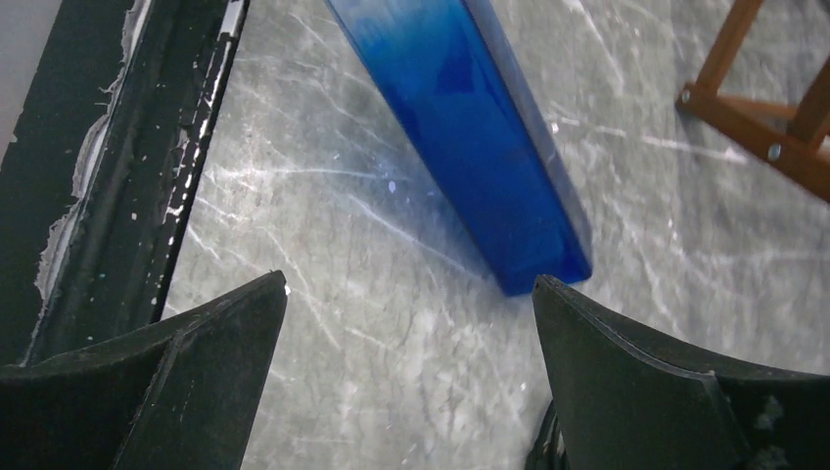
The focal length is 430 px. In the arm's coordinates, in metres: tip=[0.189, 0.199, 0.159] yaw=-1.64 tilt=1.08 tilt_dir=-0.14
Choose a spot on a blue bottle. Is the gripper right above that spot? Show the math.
Blue bottle: at (431, 44)
Spot straight below the gripper: (384, 303)
Error right in the picture ≈ 0.013 m
Error up in the picture ≈ 0.116 m
Picture right, in the arm's axes = (cos(yaw), sin(yaw)) = (cos(-1.64), sin(-1.64)) = (-0.069, -0.998)
Picture up, in the arm's axes = (-sin(yaw), cos(yaw)) = (0.998, -0.069)
Move = error right · picture right + error up · picture up = 0.013 · (-0.069, -0.998) + 0.116 · (0.998, -0.069) = (0.115, -0.021) m
Target = tip + move = (0.189, 0.199) + (0.115, -0.021) = (0.304, 0.178) m
Distance to move = √(0.115² + (-0.021)²) = 0.117 m
Lined up (within 0.02 m)? 0.117 ≥ 0.02, so no
